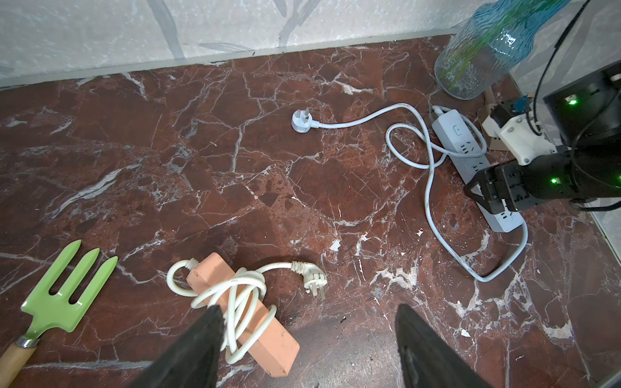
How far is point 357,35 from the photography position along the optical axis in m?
0.503

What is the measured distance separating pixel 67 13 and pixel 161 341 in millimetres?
449

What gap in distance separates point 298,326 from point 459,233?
1.064 ft

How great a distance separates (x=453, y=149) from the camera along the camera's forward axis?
0.417m

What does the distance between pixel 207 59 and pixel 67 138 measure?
250 mm

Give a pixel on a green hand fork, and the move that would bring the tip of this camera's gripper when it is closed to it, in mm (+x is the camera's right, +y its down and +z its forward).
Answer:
(70, 285), offset (-306, 61, 183)

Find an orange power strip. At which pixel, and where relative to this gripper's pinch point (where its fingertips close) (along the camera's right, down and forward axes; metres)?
(269, 332), offset (-0.047, 0.104, 0.161)

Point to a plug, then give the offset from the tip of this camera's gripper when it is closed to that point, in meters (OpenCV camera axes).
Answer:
[299,121], offset (-0.017, -0.169, 0.289)

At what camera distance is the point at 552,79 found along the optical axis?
0.541m

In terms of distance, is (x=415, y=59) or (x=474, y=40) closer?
(x=474, y=40)

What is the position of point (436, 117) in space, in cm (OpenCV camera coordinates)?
(27.2, -15.1, 46.5)

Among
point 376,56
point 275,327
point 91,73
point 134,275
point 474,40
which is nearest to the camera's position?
point 275,327

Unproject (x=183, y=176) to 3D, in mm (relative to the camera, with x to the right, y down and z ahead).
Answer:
(-199, -25, 343)

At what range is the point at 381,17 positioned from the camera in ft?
1.600

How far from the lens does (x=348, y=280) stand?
1.129ft

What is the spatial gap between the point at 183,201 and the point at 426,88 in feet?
1.738

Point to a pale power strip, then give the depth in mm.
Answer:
[470, 157], 409 mm

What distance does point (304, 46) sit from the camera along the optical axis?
18.34 inches

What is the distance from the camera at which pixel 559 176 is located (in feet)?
0.872

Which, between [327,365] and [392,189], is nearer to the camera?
[327,365]

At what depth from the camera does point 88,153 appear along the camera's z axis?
1.078ft
